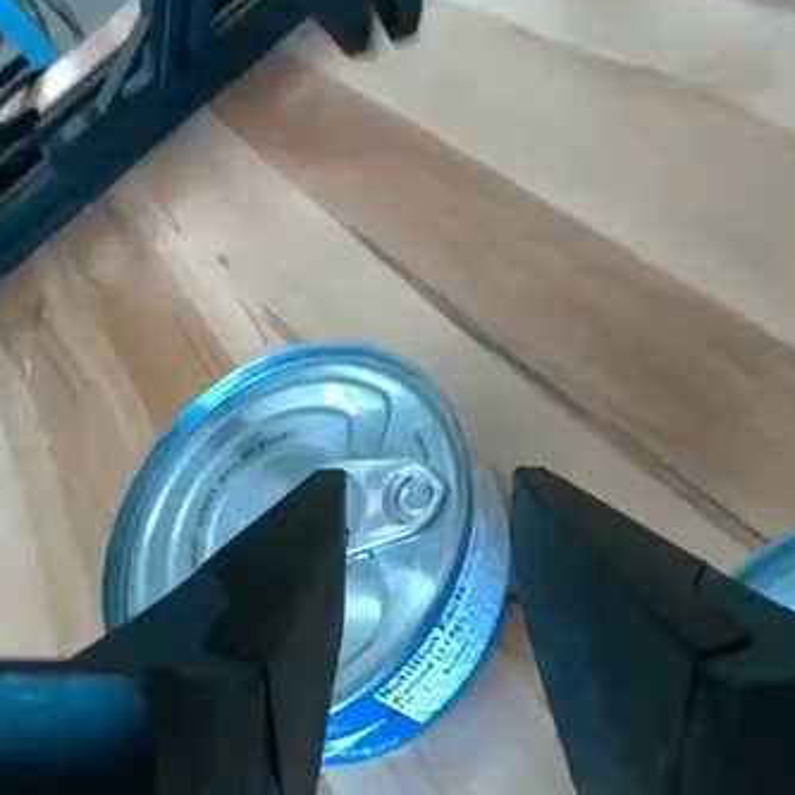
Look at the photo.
Query: How far is it from the fingertips to the can located at (328, 404)?
A) 0.437 m B) 0.058 m C) 0.113 m D) 0.222 m
Result: B
